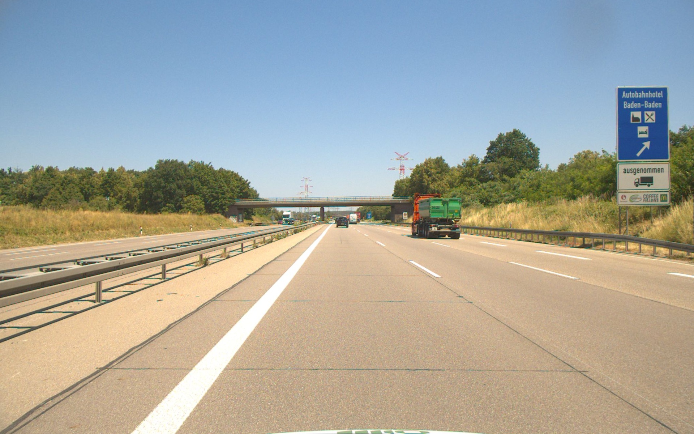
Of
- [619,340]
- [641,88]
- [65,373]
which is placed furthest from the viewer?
[641,88]

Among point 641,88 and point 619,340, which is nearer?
point 619,340

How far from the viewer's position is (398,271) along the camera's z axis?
16938mm

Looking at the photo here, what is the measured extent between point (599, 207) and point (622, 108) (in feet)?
34.2

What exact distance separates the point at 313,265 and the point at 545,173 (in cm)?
6631

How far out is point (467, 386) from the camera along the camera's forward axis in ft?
17.6

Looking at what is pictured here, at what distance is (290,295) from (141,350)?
4.97 metres

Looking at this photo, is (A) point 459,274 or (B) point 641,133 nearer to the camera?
(A) point 459,274

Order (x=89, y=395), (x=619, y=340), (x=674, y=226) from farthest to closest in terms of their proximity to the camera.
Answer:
(x=674, y=226) > (x=619, y=340) > (x=89, y=395)

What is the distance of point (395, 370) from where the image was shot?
5.90 meters

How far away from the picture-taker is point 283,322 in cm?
860

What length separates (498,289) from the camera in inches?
510

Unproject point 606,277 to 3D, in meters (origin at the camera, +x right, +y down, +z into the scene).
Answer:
(6.89, 1.65, 15.84)

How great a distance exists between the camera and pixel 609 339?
7.56 metres

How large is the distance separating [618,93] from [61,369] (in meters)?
33.7

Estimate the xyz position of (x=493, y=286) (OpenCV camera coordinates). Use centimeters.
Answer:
(322, 159, 1333)

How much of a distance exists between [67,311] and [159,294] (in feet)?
6.87

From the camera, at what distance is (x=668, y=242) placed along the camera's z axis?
85.1ft

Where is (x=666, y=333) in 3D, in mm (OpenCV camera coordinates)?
(4270, 1558, 7940)

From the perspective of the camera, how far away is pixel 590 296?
38.9ft

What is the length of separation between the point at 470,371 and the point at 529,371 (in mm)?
582

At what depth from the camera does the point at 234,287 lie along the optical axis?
12.7 m

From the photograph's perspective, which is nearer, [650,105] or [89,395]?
[89,395]
